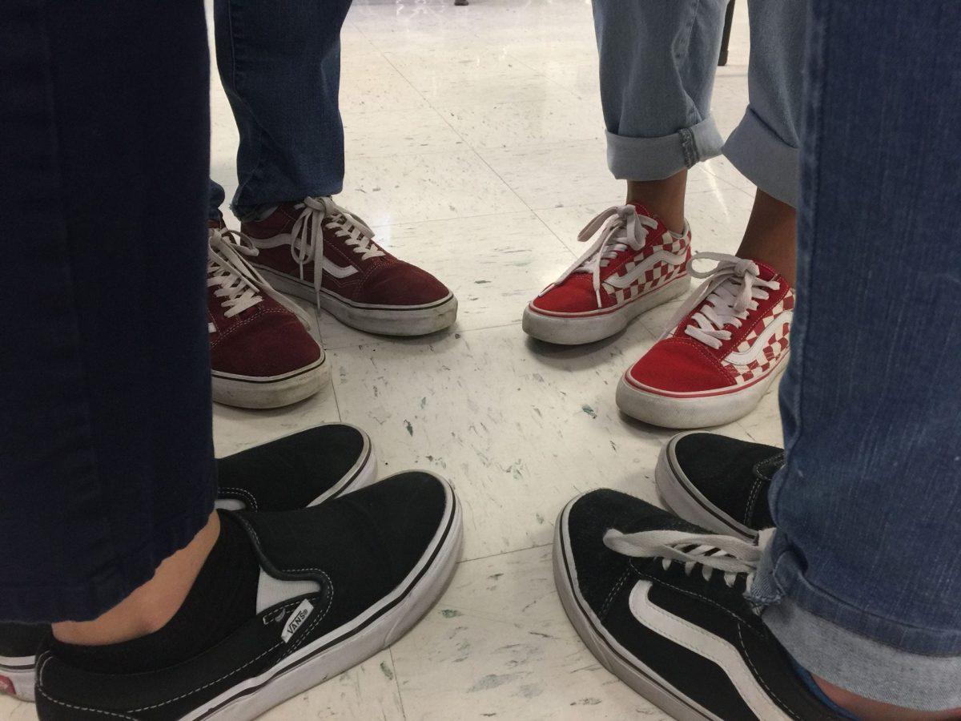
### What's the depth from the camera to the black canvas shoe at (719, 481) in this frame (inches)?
35.4in

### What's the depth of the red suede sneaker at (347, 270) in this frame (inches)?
47.5in

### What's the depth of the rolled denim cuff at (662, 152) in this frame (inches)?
46.8in

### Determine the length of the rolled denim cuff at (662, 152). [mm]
124mm

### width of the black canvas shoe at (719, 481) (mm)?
92mm

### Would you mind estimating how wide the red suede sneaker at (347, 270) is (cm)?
9.8cm

